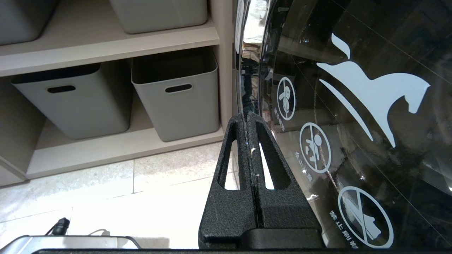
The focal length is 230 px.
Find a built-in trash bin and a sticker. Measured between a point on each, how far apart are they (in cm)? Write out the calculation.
Built-in trash bin: pixel (182, 70), depth ≈ 87.9 cm
Sticker: pixel (314, 141), depth ≈ 23.5 cm
Offset across the image ≈ 34.8 cm
Depth offset = 87.9 - 23.5 = 64.4 cm
Straight-line distance = √(offset across the image² + depth offset²) = √(34.8² + 64.4²) = 73.2 cm
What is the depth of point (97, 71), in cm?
69.9
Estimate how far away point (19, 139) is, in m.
0.80
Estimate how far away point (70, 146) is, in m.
0.88
